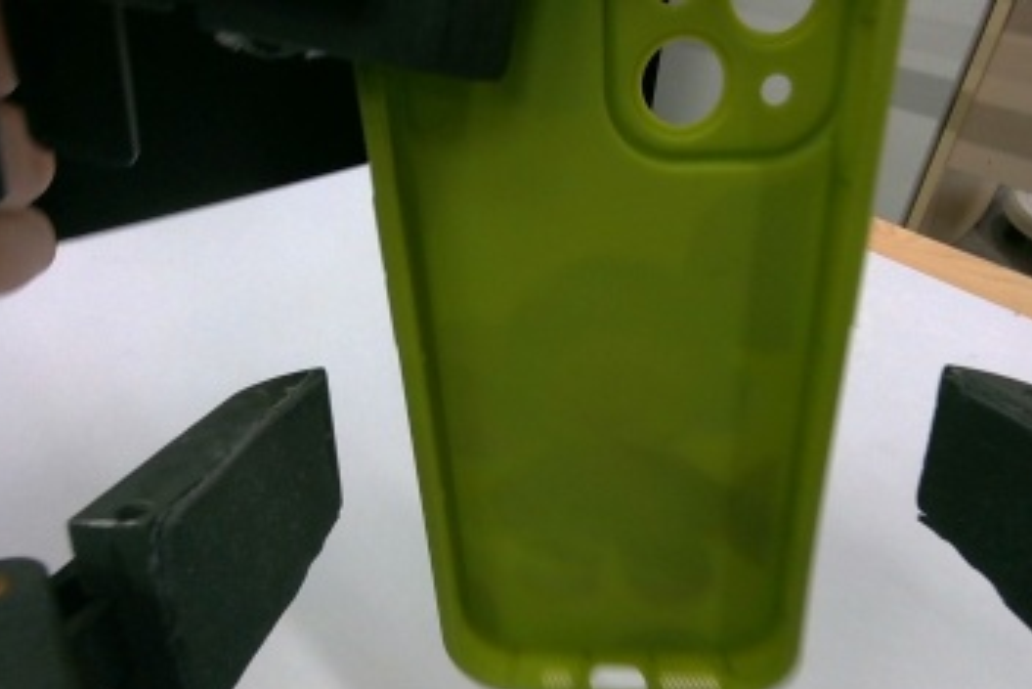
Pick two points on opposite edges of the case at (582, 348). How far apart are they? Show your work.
Physical span ≈ 6.7 cm
Edge pixels: (400, 348), (845, 348)
Span in the image = 845 - 400 = 445 px
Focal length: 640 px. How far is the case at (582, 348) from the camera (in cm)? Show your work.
Depth = focal length × physical span / span in the image = 640 × 6.7 / 445 = 9.6 cm
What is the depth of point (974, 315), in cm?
36.0
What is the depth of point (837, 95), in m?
0.08
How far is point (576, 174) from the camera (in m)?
0.09
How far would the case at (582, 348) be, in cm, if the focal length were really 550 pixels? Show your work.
Depth = focal length × physical span / span in the image = 550 × 6.7 / 445 = 8.3 cm
